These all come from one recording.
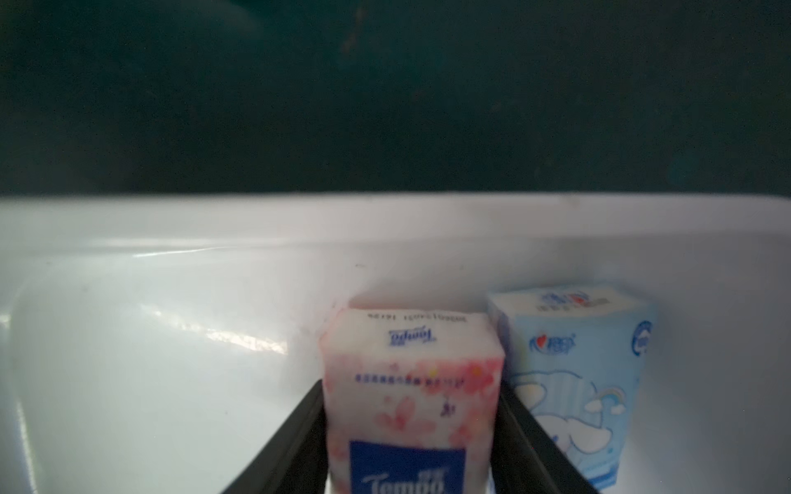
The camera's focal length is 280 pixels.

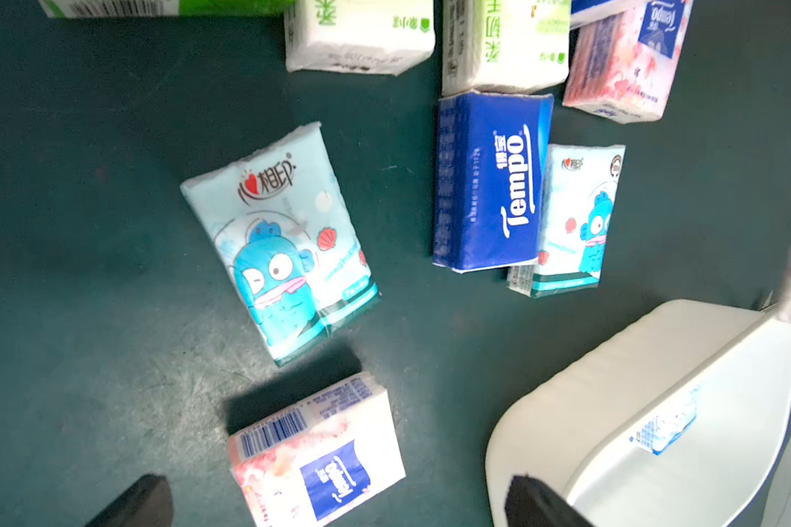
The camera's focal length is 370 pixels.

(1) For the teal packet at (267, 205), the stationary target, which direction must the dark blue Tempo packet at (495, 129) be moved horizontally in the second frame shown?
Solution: left
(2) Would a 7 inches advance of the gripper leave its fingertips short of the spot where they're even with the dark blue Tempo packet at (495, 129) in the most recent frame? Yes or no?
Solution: no
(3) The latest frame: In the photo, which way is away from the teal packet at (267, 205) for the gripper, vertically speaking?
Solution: down
